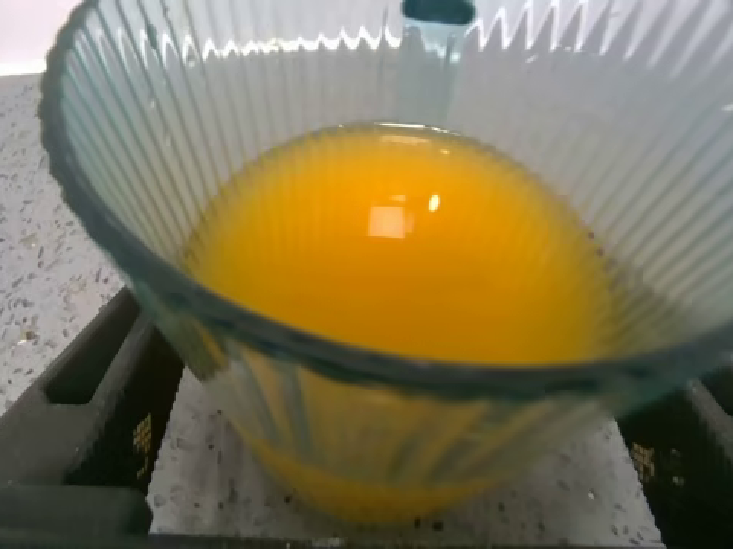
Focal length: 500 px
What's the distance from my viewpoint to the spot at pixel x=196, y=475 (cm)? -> approximately 12.7 cm
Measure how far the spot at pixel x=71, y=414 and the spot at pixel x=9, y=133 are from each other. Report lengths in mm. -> approximately 181 mm
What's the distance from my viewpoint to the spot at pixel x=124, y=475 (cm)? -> approximately 7.6 cm
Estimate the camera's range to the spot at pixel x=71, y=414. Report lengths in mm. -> approximately 70 mm
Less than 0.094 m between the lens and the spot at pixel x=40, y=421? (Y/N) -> Y
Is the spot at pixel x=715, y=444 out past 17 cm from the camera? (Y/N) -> N
